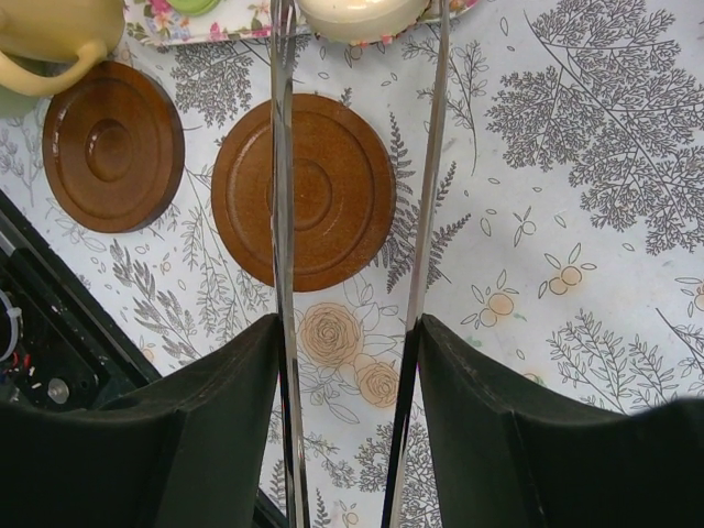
Question: Is the floral tray at (155, 24) less than 0.6 m away from the gripper tips or not? Reply YES or NO.
Answer: YES

Question: What's the straight-line gap from fingertip to the round brown saucer at (113, 132)? Reply in plain English.
Answer: Straight-line range from the fingertips to the round brown saucer at (113, 132): 0.230 m.

Question: The glossy cream donut at (343, 21) sideways from the fingers: how far? Answer in a sentence.
Answer: Laterally, the glossy cream donut at (343, 21) lies away from the gripper tips by 0.003 m left.

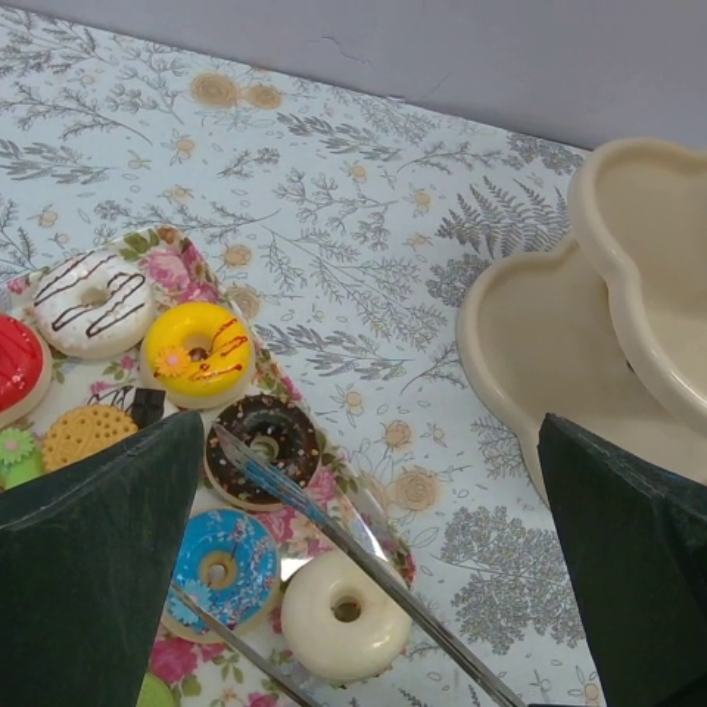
Question: Is the chocolate donut at (268, 423) less than 0.1 m away from the gripper tips or not? Reply YES or NO.
Answer: NO

Question: What's the straight-line gap from fingertip to the blue donut at (227, 563)? Reply in plain English.
Answer: Straight-line range from the fingertips to the blue donut at (227, 563): 0.196 m.

Question: The white donut at (364, 644) sideways from the fingers: how far? Answer in a sentence.
Answer: Laterally, the white donut at (364, 644) lies away from the gripper tips by 0.005 m left.

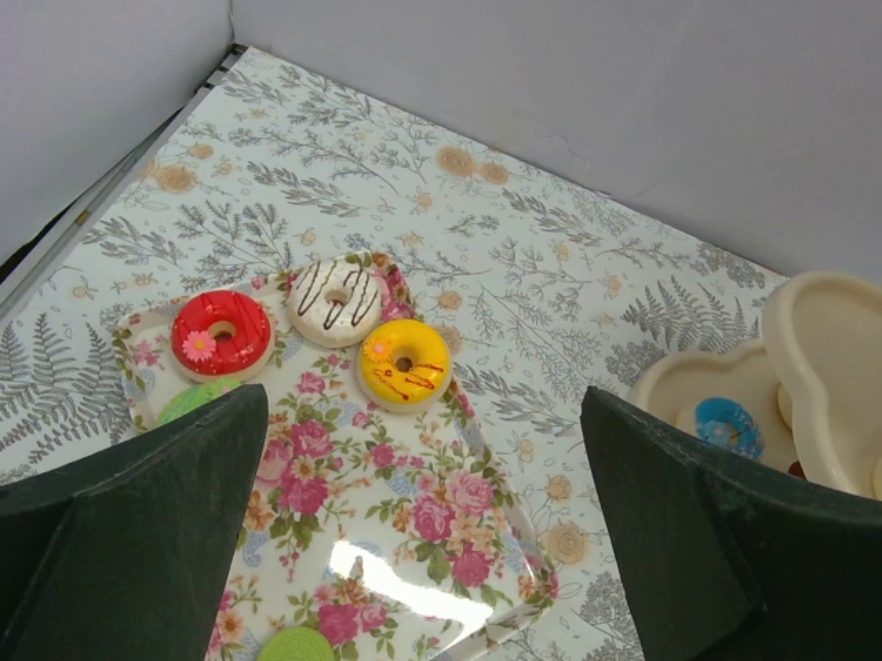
Question: Is the yellow donut at (405, 371) less than 0.4 m away from the gripper tips or not? Reply YES or NO.
Answer: YES

Question: What's the straight-line gap from fingertip to the tray at (390, 540)? Reply in plain English.
Answer: Straight-line range from the fingertips to the tray at (390, 540): 0.237 m.

Question: The red donut at (222, 331) sideways from the fingers: how far? Answer in a sentence.
Answer: Laterally, the red donut at (222, 331) lies away from the gripper tips by 0.142 m left.

